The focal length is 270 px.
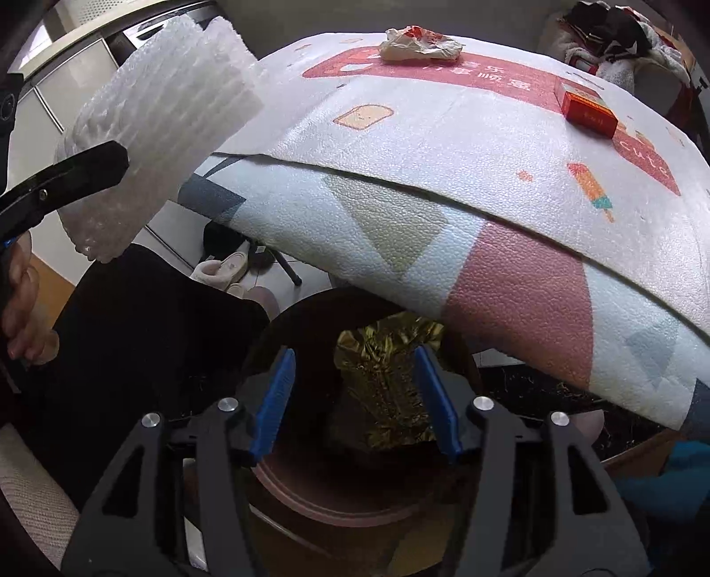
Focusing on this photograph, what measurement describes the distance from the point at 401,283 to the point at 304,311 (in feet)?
0.65

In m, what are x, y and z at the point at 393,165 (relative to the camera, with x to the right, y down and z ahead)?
(0.024, -0.074, 0.159)

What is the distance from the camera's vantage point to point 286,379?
10.1 centimetres

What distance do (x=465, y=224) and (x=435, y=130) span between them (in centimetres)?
9.3

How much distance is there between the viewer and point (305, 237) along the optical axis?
0.16m

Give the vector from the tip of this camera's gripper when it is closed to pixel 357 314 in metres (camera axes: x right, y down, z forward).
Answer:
(0.001, 0.000, 0.199)

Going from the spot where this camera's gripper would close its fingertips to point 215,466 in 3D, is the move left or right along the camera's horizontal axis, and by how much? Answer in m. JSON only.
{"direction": "left", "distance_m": 0.036}

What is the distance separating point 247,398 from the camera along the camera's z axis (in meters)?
0.08

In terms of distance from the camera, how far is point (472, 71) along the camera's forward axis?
232 millimetres

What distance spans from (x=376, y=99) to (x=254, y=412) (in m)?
0.26

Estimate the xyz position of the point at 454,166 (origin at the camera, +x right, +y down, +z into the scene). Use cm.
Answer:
(6.1, -7.3, 14.9)

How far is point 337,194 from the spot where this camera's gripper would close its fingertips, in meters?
0.10

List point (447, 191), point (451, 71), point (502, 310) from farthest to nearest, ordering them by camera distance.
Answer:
point (451, 71) > point (447, 191) > point (502, 310)

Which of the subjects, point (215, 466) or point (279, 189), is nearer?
point (215, 466)

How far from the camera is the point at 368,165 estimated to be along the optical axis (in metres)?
0.16

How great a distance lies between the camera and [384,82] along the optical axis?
0.24 metres

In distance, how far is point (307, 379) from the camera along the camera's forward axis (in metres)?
0.35

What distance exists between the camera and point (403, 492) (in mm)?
217

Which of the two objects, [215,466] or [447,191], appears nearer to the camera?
[215,466]

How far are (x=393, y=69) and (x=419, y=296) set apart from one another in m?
0.30

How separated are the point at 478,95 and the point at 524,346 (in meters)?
0.23

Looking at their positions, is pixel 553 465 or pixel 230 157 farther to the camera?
pixel 230 157

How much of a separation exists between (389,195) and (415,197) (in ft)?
0.05

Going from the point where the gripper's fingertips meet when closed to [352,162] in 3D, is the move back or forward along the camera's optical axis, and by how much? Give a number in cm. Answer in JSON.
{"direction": "forward", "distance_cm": 4.0}

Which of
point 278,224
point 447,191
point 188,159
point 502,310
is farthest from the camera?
point 278,224

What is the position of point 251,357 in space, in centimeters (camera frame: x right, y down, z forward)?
(-11.9, 8.3, 28.9)

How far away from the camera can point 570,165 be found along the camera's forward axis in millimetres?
134
